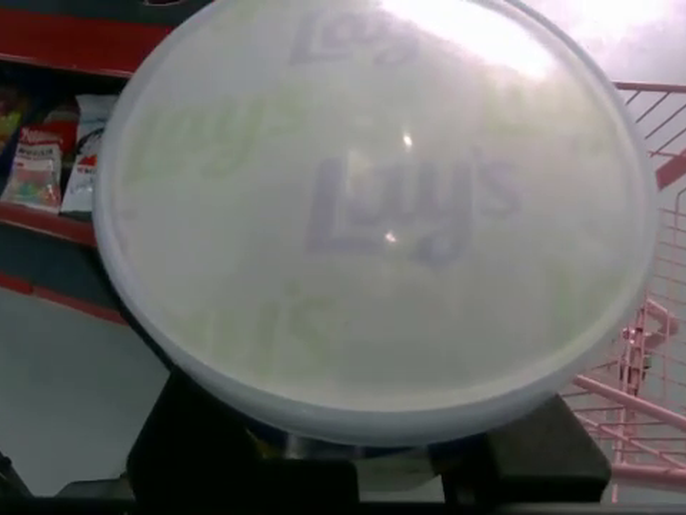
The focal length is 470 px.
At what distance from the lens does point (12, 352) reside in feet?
3.947

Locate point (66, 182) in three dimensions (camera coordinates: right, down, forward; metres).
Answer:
(-0.487, -0.132, 0.785)

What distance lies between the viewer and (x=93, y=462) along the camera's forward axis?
107.9 centimetres

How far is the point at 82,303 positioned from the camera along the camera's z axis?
115.7 centimetres

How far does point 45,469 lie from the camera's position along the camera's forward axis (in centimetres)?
108.2

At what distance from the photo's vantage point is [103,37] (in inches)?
13.28

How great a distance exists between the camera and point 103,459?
1.078 metres

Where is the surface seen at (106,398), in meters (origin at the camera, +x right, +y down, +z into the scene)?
(-0.597, 0.356, 1.132)

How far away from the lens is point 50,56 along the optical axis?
14.12 inches

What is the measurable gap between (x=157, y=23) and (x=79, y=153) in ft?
1.814

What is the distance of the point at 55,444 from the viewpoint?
3.621ft

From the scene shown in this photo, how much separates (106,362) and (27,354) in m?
0.243

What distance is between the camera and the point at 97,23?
332mm

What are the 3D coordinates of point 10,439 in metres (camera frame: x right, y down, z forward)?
(-0.843, 0.464, 1.115)
